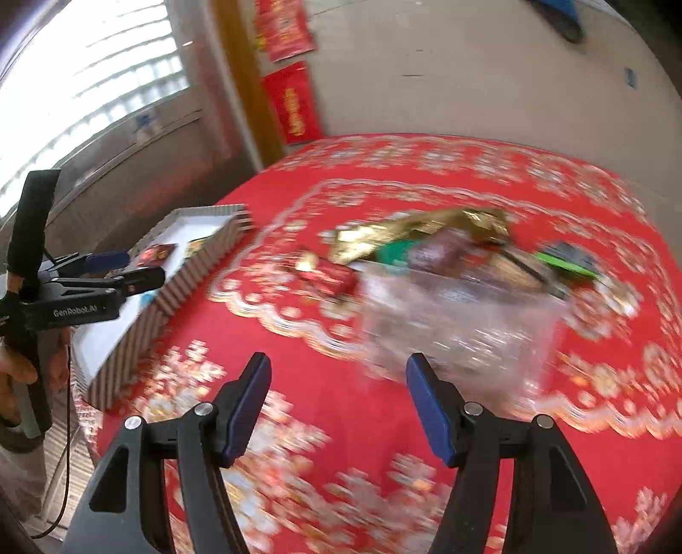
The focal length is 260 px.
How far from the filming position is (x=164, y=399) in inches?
7.28

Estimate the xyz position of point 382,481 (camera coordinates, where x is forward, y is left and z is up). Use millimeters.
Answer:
(120, -26, -112)

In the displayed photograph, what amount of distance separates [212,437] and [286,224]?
30.6 centimetres

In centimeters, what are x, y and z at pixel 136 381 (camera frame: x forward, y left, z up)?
(20.5, 21.6, -9.9)

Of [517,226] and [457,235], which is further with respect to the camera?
[517,226]

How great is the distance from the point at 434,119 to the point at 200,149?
62.5 cm

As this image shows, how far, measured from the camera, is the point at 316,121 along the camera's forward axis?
25.26 inches

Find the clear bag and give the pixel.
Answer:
[460,324]

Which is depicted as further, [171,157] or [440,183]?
[171,157]

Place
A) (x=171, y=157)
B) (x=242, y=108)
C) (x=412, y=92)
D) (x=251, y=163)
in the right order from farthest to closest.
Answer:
(x=251, y=163), (x=242, y=108), (x=171, y=157), (x=412, y=92)

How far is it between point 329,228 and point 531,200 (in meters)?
0.280

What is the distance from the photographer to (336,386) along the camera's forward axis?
0.172 metres

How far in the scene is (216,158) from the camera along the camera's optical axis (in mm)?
644

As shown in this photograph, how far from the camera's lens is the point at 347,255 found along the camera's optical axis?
253 mm

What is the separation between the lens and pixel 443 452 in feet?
0.211

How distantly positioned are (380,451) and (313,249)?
0.212m

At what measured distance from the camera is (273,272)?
0.893 ft

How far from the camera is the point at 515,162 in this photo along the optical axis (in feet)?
1.183
